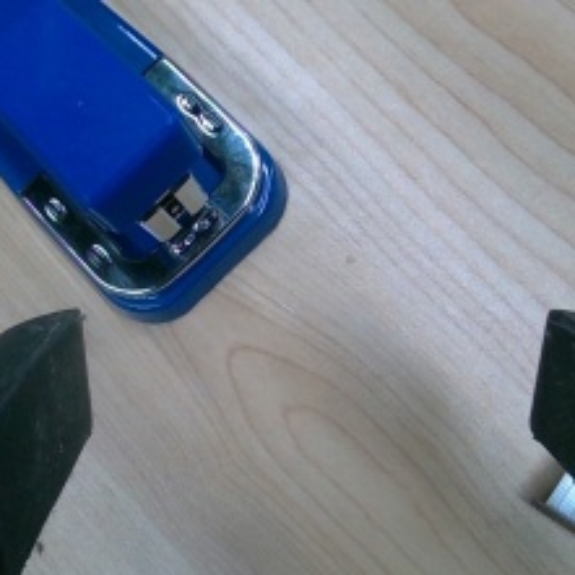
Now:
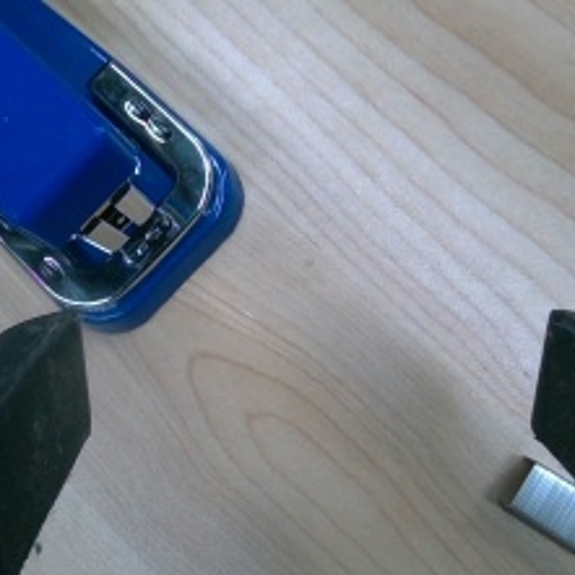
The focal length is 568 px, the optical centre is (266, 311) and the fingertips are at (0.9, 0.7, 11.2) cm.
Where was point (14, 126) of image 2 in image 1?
[87, 109]
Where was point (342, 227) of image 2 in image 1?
[383, 226]
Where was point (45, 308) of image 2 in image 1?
[84, 296]
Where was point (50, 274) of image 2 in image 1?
[97, 261]
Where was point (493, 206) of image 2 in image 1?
[533, 211]
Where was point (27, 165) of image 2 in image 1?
[99, 148]
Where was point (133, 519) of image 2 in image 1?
[168, 506]
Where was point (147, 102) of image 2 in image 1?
[199, 97]
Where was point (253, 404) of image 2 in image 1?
[291, 397]
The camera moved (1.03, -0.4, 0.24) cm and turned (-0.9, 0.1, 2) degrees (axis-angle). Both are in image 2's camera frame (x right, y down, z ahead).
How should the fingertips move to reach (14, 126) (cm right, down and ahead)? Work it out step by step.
Match in image 1: (87, 109)
Lens distortion: small
Corrected for the turn = (87, 109) rotated by (0.9, -0.1, -2) degrees = (78, 105)
Disparity in x = 78 - 14 = 64 px
Pixels from centre = 78 - 266 = -188 px
Depth = (focal length · move right - pixels from centre · move ahead) / disparity = (568 · 1.03 - (-188) · 0.24) / 64 = (585.04 - (-45.12)) / 64 = 630.16 / 64 = 9.8 cm
Right of the camera = (x - centre x) · depth / focal length = (14 - 266) · 9.8 / 568 = -4.3 cm
Down from the camera = (y - centre y) · depth / focal length = (126 - 311) · 9.8 / 568 = -3.2 cm
From the fingertips = (right, down, depth) - fingertips = (-4.3, -3.2, 9.8) - (0.9, 0.7, 11.2) = (-5.2, -3.9, -1.4) cm
Between the fingers? no
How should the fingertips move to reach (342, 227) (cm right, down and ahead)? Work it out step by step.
Match in image 1: (383, 226)
Lens distortion: small
Corrected for the turn = (383, 226) rotated by (0.9, -0.1, -2) degrees = (379, 213)
Disparity in x = 379 - 342 = 37 px
Pixels from centre = 379 - 266 = 113 px
Depth = (focal length · move right - pixels from centre · move ahead) / disparity = (568 · 1.03 - 113 · 0.24) / 37 = (585.04 - 27.12) / 37 = 557.92 / 37 = 15.1 cm
Right of the camera = (x - centre x) · depth / focal length = (342 - 266) · 15.1 / 568 = 2.0 cm
Down from the camera = (y - centre y) · depth / focal length = (227 - 311) · 15.1 / 568 = -2.2 cm
From the fingertips = (right, down, depth) - fingertips = (2.0, -2.2, 15.1) - (0.9, 0.7, 11.2) = (1.1, -2.9, 3.9) cm
Between the fingers? no
